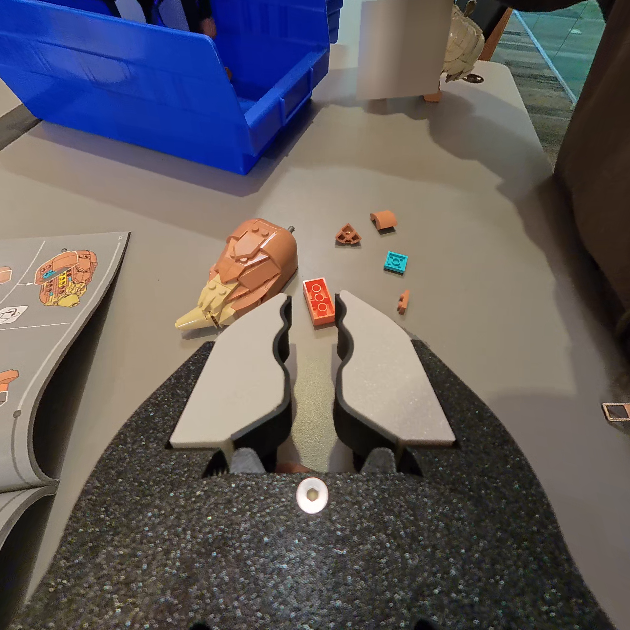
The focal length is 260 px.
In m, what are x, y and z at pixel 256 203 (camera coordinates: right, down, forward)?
(-0.055, -0.104, 0.246)

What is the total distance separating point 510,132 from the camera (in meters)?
0.326

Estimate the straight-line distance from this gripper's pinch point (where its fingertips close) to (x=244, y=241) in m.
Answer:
0.069

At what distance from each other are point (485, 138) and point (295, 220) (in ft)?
0.876

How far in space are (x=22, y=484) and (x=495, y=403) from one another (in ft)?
0.829

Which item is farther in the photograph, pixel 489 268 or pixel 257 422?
pixel 489 268

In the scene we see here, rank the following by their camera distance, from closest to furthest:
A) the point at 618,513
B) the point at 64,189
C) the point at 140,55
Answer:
the point at 618,513, the point at 140,55, the point at 64,189

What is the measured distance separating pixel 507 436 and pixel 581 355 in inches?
7.02

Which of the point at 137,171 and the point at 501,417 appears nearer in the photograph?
the point at 501,417

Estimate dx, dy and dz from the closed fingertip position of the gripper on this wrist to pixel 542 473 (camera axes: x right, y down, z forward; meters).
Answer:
(0.125, 0.096, 0.000)

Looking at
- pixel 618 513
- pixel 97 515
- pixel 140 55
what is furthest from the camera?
pixel 140 55

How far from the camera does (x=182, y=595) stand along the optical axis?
1.53 inches

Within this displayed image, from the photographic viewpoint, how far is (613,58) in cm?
21.3

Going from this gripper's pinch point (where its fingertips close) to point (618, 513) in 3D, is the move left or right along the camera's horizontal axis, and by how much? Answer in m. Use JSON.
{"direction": "right", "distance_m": 0.157}

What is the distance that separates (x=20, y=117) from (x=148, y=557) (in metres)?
0.483

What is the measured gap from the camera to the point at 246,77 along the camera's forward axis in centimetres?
35.9

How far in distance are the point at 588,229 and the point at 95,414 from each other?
1.226 feet

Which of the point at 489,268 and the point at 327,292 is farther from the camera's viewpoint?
the point at 489,268

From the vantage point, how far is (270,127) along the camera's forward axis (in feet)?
0.810

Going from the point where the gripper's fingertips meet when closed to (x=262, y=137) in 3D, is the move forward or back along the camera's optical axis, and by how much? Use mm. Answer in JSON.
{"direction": "forward", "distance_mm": 95}

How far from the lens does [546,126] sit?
201.1cm

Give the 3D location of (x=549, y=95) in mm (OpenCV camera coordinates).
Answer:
(2026, -1893, 2284)

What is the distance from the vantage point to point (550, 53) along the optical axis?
2732 mm

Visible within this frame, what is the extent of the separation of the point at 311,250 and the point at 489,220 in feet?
0.557

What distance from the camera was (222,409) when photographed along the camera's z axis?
0.070m

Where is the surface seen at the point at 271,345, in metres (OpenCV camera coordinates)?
(-0.015, 0.011, 0.093)

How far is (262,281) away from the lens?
0.177 m
